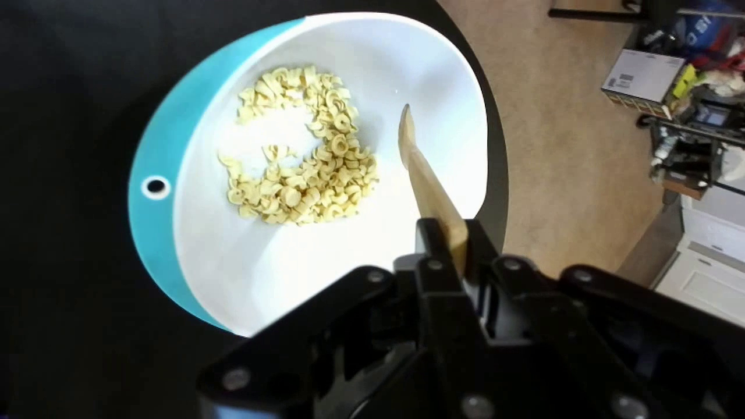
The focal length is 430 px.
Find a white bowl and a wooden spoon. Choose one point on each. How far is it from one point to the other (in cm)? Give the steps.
White bowl: at (239, 268), depth: about 38.9 cm
Wooden spoon: at (435, 205), depth: about 17.2 cm
Offset across the image: about 15.8 cm
Depth offset = 38.9 - 17.2 = 21.7 cm
Total distance = sqrt(offset across the image^2 + depth offset^2) = sqrt(15.8^2 + 21.7^2) = 26.8 cm
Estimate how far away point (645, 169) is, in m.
2.611
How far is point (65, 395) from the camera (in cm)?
42.9
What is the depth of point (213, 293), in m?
0.315
